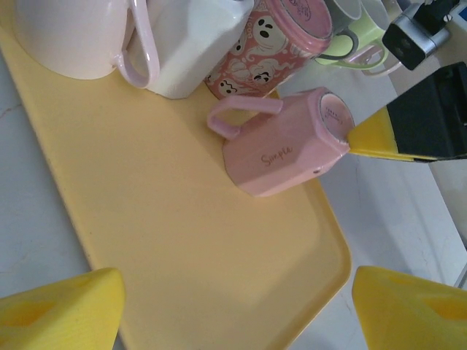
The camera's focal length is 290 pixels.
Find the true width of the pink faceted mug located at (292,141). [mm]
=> about 81 mm
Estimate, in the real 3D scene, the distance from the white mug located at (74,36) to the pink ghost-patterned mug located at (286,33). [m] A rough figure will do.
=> about 0.16 m
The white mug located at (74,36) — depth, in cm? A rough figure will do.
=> about 20 cm
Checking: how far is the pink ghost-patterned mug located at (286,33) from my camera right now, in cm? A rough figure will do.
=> about 24 cm
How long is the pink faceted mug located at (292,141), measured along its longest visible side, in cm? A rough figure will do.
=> about 12 cm
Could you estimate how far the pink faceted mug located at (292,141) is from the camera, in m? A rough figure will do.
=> about 0.24 m
